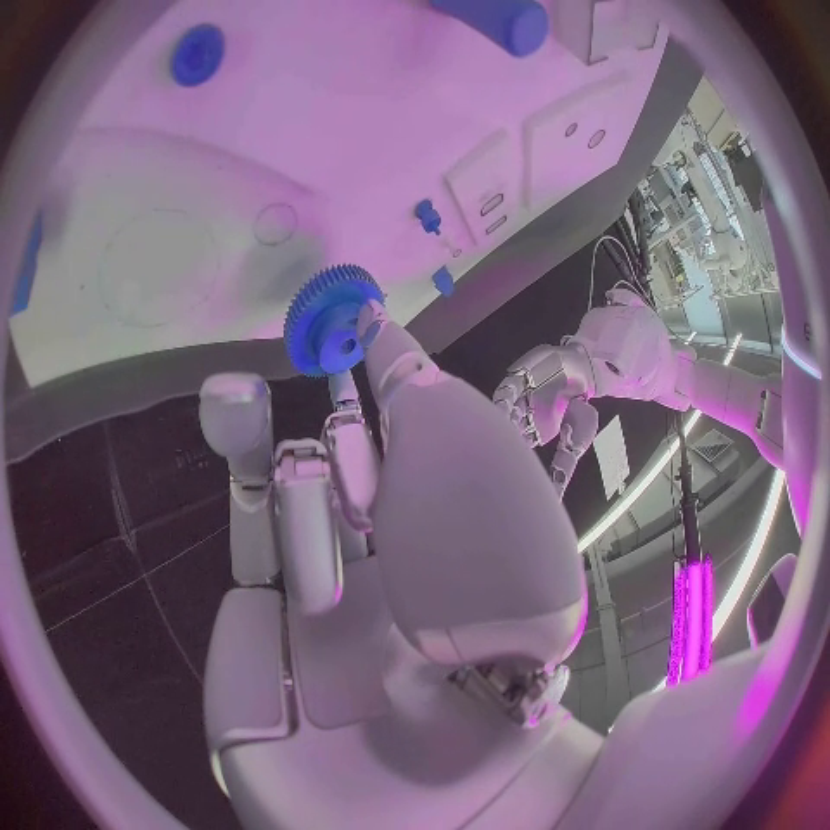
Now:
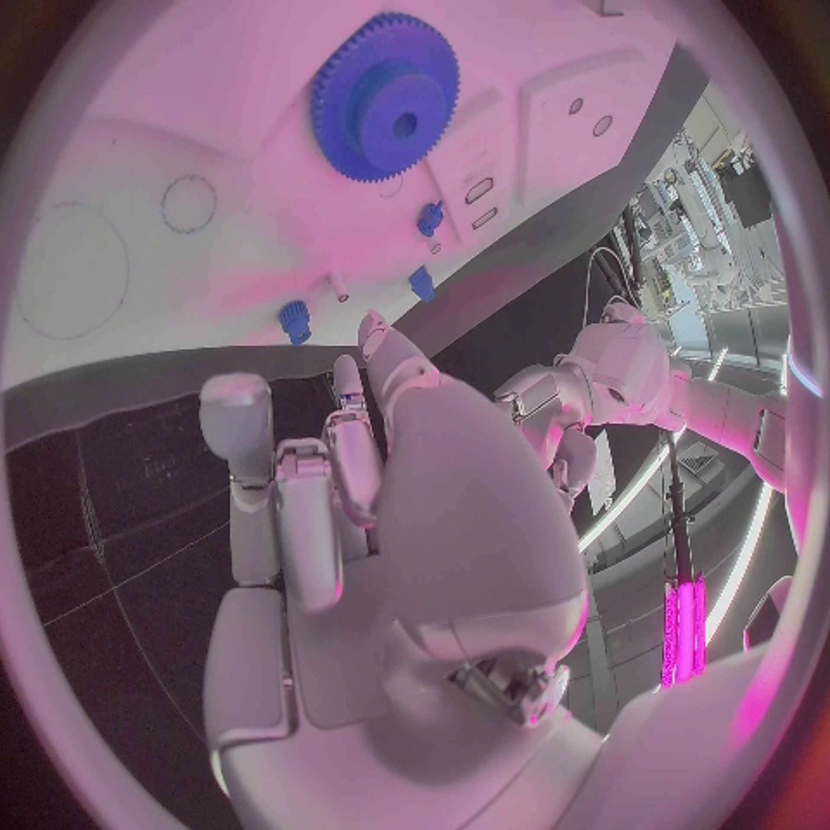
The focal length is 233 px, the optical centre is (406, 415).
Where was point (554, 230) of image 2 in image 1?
[560, 226]
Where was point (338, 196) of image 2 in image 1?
[382, 218]
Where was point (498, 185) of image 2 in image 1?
[508, 198]
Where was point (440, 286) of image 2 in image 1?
[458, 281]
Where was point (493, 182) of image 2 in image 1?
[503, 196]
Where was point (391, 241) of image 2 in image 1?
[419, 248]
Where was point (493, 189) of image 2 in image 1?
[503, 202]
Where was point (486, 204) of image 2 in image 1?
[498, 214]
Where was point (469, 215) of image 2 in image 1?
[483, 223]
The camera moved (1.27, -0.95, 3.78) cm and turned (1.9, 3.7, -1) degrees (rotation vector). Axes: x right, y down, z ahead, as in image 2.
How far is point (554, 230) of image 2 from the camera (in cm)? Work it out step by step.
In image 1: (560, 226)
Lens distortion: too large to triangulate
Depth by eye ≈ 26.3 cm
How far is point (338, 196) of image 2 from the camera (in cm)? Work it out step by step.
In image 1: (382, 218)
Lens distortion: too large to triangulate
Depth by eye ≈ 9.8 cm
